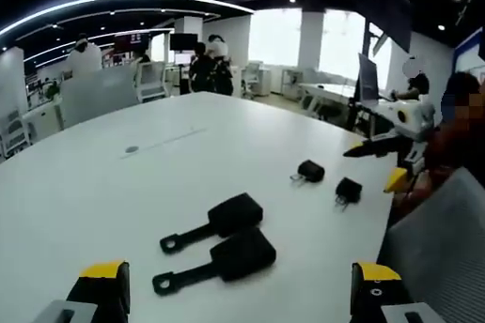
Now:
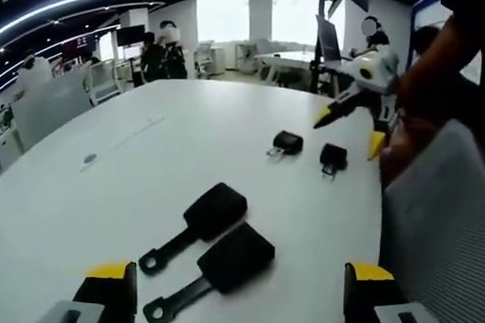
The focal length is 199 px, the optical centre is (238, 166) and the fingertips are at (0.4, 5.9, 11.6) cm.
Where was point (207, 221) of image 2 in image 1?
[226, 221]
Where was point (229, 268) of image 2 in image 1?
[236, 261]
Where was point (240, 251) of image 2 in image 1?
[247, 249]
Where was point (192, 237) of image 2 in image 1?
[210, 231]
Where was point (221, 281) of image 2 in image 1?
[226, 270]
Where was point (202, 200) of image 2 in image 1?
[226, 204]
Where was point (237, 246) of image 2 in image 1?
[246, 245]
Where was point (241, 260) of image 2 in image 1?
[246, 255]
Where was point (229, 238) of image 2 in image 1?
[240, 238]
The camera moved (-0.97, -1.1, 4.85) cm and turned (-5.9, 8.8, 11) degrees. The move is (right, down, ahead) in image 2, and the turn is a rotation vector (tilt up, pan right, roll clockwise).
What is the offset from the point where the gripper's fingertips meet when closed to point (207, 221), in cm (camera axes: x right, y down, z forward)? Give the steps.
Same point in image 1: (226, 221)
Lens distortion: small
Corrected for the turn = (226, 221) rotated by (5.9, -8.8, -11) degrees = (204, 204)
Disparity in y = 204 - 221 = -17 px
Pixels from centre = 204 - 166 = 38 px
Depth = (focal length * move down - pixels from centre * move ahead) / disparity = (199 * (-1.1) - 38 * 4.85) / (-17) = (-218.9 - 184.3) / (-17) = -403.2 / (-17) = 23.7 cm
Right of the camera ~ -3.8 cm
Down from the camera ~ 6.7 cm
Offset = (right, down, depth) - fingertips = (-3.8, 6.7, 23.7) - (0.4, 5.9, 11.6) = (-4.2, 0.8, 12.1) cm
Between the fingers? no
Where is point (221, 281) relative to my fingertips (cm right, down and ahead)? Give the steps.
Same point in image 1: (226, 270)
Lens distortion: too large to triangulate
Estimated depth ~ 17.1 cm
Right of the camera ~ -1.7 cm
Down from the camera ~ 11.2 cm
Offset = (right, down, depth) - fingertips = (-1.7, 11.2, 17.1) - (0.4, 5.9, 11.6) = (-2.1, 5.3, 5.5) cm
Between the fingers? no
